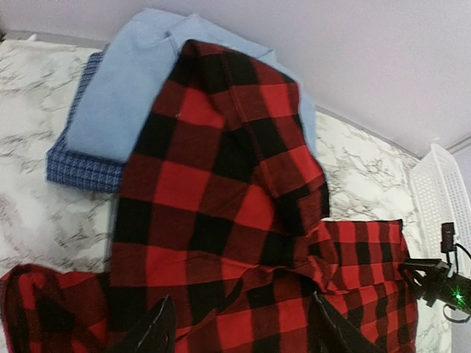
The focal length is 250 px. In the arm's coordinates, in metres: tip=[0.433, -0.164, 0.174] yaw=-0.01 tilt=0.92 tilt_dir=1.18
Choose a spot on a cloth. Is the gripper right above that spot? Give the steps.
Cloth: at (113, 108)
Where the gripper would land: (178, 293)
Offset right in the image ≈ -0.080 m
Offset up in the image ≈ 0.145 m
Image right, in the arm's axes = (cos(yaw), sin(yaw)) = (cos(-0.01), sin(-0.01)) = (1.000, -0.010)
Image up, in the arm's axes = (-sin(yaw), cos(yaw)) = (0.010, 1.000)
Move = offset right × image right + offset up × image up = -0.080 × (1.000, -0.010) + 0.145 × (0.010, 1.000) = (-0.079, 0.146) m
Goal = tip + move = (0.433, -0.164) + (-0.079, 0.146) = (0.354, -0.018) m
Distance to move = √((-0.079)² + 0.146²) = 0.166 m
Lined up (within 0.02 m)? 0.166 ≥ 0.02, so no
